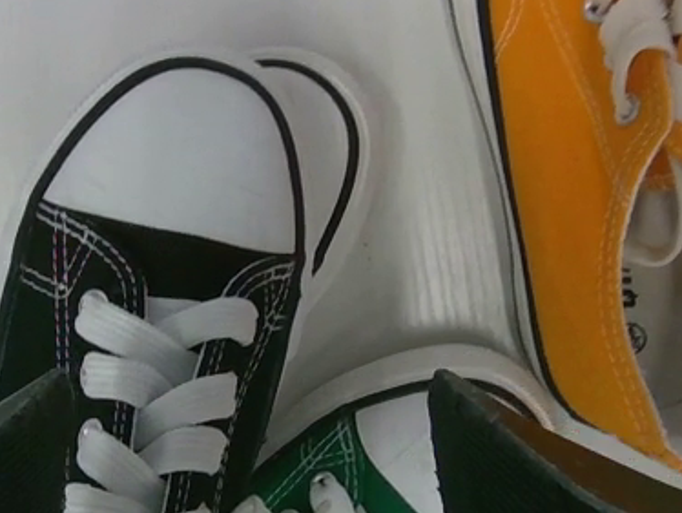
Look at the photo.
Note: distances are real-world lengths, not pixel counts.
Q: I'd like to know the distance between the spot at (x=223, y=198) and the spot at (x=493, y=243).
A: 12.2 cm.
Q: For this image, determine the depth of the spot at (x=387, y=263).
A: 27.3 cm.
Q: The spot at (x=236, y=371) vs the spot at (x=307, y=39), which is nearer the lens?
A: The spot at (x=236, y=371).
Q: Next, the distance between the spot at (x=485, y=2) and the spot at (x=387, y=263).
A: 9.6 cm.
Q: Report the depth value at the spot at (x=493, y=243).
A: 27.3 cm.
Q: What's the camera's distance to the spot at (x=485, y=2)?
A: 23.9 cm.
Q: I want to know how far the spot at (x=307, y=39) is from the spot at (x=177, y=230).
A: 11.5 cm.
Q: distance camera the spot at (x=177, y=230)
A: 18.3 cm.
